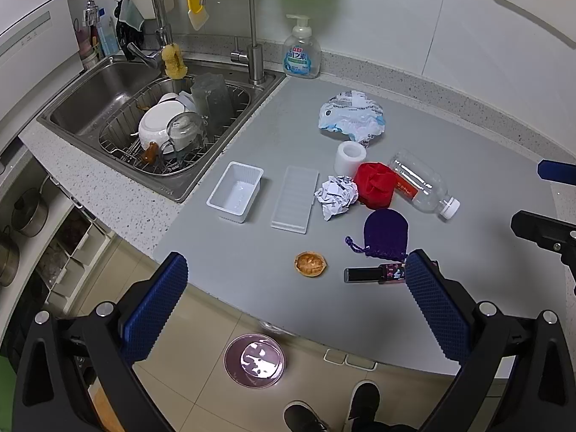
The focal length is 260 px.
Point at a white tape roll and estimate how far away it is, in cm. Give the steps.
Pixel: (352, 153)
Endpoints: (335, 156), (362, 161)
Apparent span = √((362 − 335)² + (161 − 156)²) = 27 px
Actual span ≈ 4.1 cm
Distance = focal length × actual span ÷ apparent span = 260 × 4.1 ÷ 27 = 39.5 cm
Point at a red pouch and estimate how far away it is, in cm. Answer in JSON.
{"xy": [375, 180], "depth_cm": 33.6}
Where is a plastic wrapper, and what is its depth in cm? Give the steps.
Pixel: (349, 113)
Endpoints: (324, 103), (384, 127)
Apparent span = √((384 − 324)² + (127 − 103)²) = 65 px
Actual span ≈ 11.4 cm
Distance = focal length × actual span ÷ apparent span = 260 × 11.4 ÷ 65 = 45.6 cm
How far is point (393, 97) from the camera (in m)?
0.551
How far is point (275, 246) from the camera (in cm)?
33.5
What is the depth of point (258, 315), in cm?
27.8
